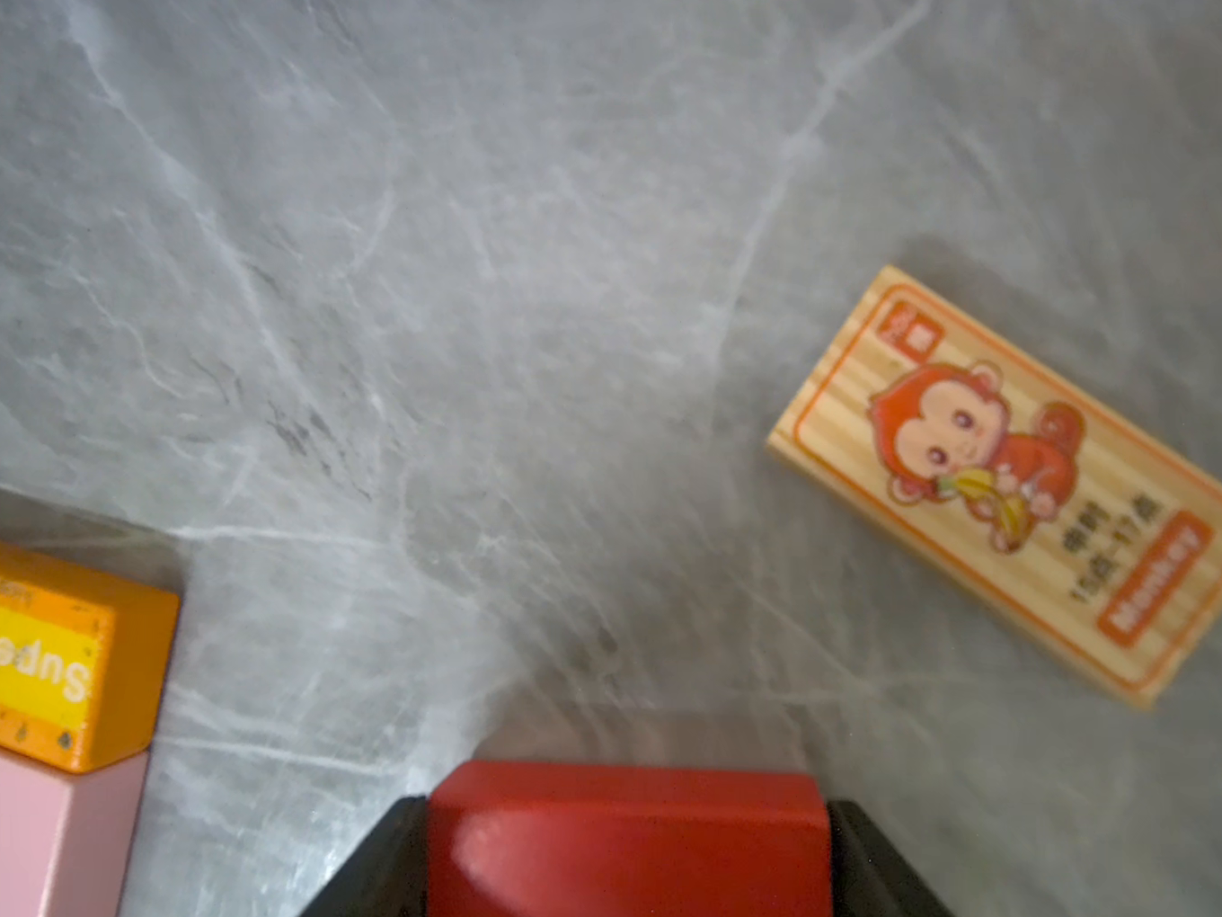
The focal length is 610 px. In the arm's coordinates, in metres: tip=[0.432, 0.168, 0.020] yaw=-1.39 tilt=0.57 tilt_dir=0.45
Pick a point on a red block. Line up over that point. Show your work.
Red block: pixel (630, 894)
Going straight down, the gripper lands at: (631, 836)
Gap right in the image ≈ 0.002 m
Gap up in the image ≈ -0.002 m
Image right, in the arm's axes = (cos(yaw), sin(yaw)) = (cos(-1.39), sin(-1.39)) = (0.180, -0.984)
Image up, in the arm's axes = (-sin(yaw), cos(yaw)) = (0.984, 0.180)
Move = gap right * image right + gap up * image up = 0.002 * (0.180, -0.984) + (-0.002) * (0.984, 0.180) = (-0.002, -0.002) m
New position = tip + move = (0.432, 0.168) + (-0.002, -0.002) = (0.430, 0.166) m
Distance to move = sqrt((-0.002)^2 + (-0.002)^2) = 0.003 m
Lined up before the move (within 0.02 m)? 0.003 < 0.02, so yes
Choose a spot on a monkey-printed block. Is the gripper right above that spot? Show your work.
Monkey-printed block: pixel (1079, 527)
Going straight down, the gripper lands at: (631, 836)
Gap right in the image ≈ 0.062 m
Gap up in the image ≈ 0.045 m
Image right, in the arm's axes = (cos(yaw), sin(yaw)) = (cos(-1.39), sin(-1.39)) = (0.180, -0.984)
Image up, in the arm's axes = (-sin(yaw), cos(yaw)) = (0.984, 0.180)
Move = gap right * image right + gap up * image up = 0.062 * (0.180, -0.984) + 0.045 * (0.984, 0.180) = (0.055, -0.053) m
New position = tip + move = (0.432, 0.168) + (0.055, -0.053) = (0.487, 0.115) m
Distance to move = sqrt(0.055^2 + (-0.053)^2) = 0.076 m
Lined up (within 0.02 m)? 0.076 >= 0.02, so no
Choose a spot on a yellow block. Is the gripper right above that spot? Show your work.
Yellow block: pixel (1, 639)
Going straight down, the gripper lands at: (631, 836)
Gap right in the image ≈ -0.113 m
Gap up in the image ≈ 0.025 m
Image right, in the arm's axes = (cos(yaw), sin(yaw)) = (cos(-1.39), sin(-1.39)) = (0.180, -0.984)
Image up, in the arm's axes = (-sin(yaw), cos(yaw)) = (0.984, 0.180)
Move = gap right * image right + gap up * image up = -0.113 * (0.180, -0.984) + 0.025 * (0.984, 0.180) = (0.004, 0.116) m
New position = tip + move = (0.432, 0.168) + (0.004, 0.116) = (0.436, 0.284) m
Distance to move = sqrt(0.004^2 + 0.116^2) = 0.116 m
Lined up (within 0.02 m)? 0.116 >= 0.02, so no
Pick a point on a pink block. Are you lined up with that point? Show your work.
Pink block: pixel (25, 841)
Going straight down, the gripper lands at: (631, 836)
Gap right in the image ≈ -0.106 m
Gap up in the image ≈ -0.007 m
Image right, in the arm's axes = (cos(yaw), sin(yaw)) = (cos(-1.39), sin(-1.39)) = (0.180, -0.984)
Image up, in the arm's axes = (-sin(yaw), cos(yaw)) = (0.984, 0.180)
Move = gap right * image right + gap up * image up = -0.106 * (0.180, -0.984) + (-0.007) * (0.984, 0.180) = (-0.026, 0.103) m
New position = tip + move = (0.432, 0.168) + (-0.026, 0.103) = (0.406, 0.271) m
Distance to move = sqrt((-0.026)^2 + 0.103^2) = 0.106 m
Lined up (within 0.02 m)? 0.106 >= 0.02, so no
